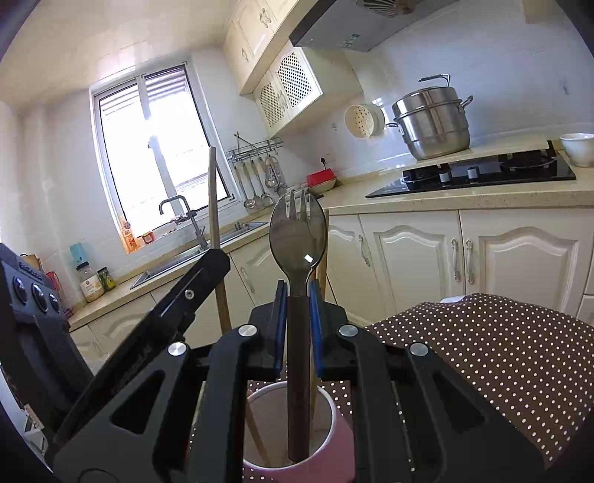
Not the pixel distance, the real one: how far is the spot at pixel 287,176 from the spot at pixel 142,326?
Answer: ~1.64 m
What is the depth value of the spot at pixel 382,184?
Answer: ~1.00 m
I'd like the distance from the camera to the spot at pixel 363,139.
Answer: ~1.28 m
